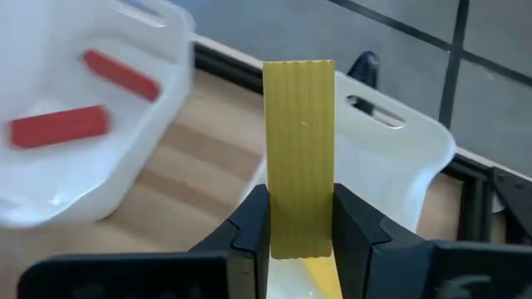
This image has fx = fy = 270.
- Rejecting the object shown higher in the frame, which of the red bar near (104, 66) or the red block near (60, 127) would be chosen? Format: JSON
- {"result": "the red block"}
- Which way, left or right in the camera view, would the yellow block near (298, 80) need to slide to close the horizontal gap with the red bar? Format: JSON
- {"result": "left"}
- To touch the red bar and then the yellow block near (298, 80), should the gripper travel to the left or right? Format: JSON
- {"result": "right"}
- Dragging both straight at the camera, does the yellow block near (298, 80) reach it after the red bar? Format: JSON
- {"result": "no"}
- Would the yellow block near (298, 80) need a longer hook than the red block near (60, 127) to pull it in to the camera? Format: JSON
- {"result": "no"}
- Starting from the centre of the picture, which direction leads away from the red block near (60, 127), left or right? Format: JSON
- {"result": "right"}
